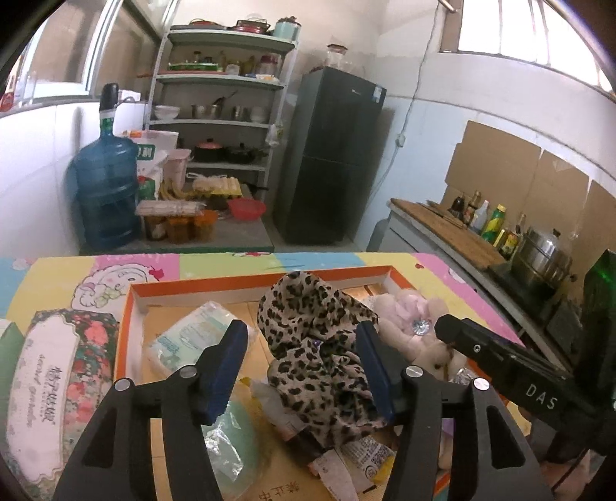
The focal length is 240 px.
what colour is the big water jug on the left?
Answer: The water jug is blue.
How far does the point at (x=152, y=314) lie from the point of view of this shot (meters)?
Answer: 0.182 meters
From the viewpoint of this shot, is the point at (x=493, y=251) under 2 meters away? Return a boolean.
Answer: true
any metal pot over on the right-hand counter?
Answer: Yes, there's a shiny metal pot on the right-hand counter.
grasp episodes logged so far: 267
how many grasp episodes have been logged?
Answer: 267 grasp episodes have been logged so far.
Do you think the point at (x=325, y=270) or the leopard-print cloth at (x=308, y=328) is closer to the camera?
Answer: the leopard-print cloth at (x=308, y=328)
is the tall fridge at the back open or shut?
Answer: shut
